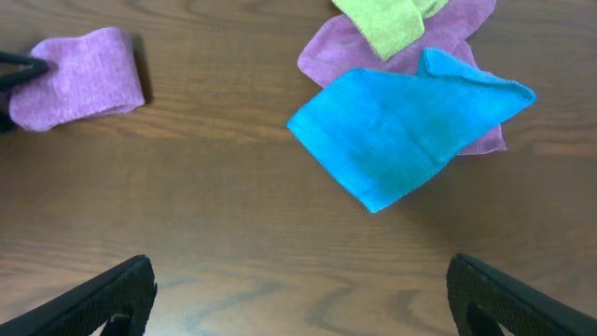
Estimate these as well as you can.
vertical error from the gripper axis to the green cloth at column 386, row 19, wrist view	3 inches up.
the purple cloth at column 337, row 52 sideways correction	2 inches right.
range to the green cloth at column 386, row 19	17 inches.
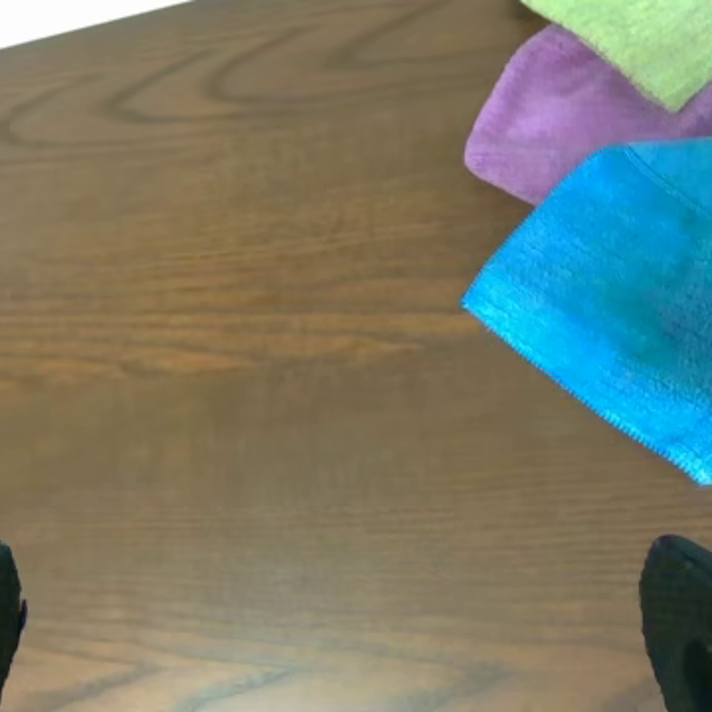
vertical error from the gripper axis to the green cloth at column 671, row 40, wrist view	3 inches up.
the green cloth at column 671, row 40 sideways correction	8 inches right.
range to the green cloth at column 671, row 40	15 inches.
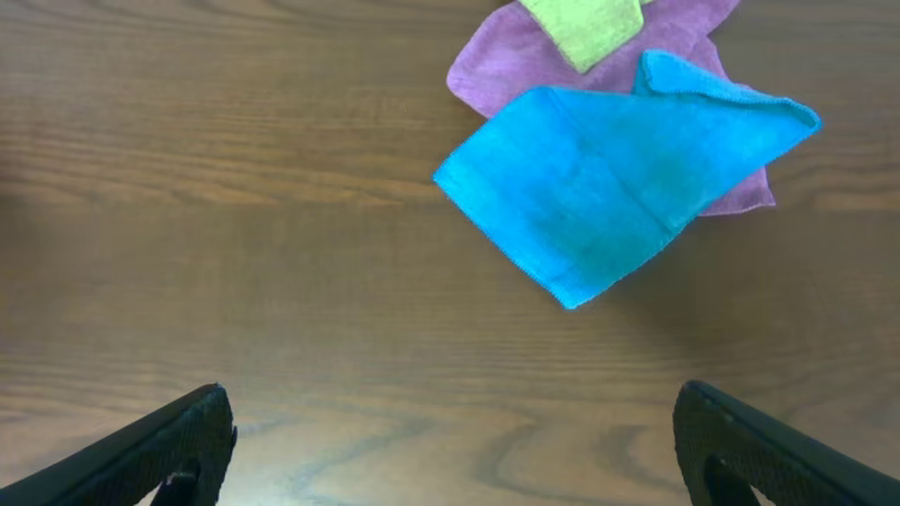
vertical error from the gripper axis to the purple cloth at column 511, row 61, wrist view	2 inches up.
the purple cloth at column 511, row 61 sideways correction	2 inches right.
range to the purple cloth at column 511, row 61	17 inches.
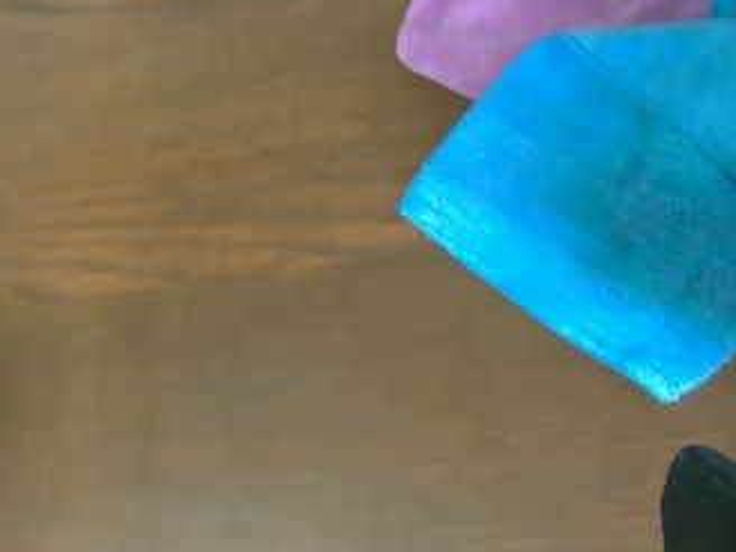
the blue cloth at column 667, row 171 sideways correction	7 inches right.
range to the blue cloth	14 inches.
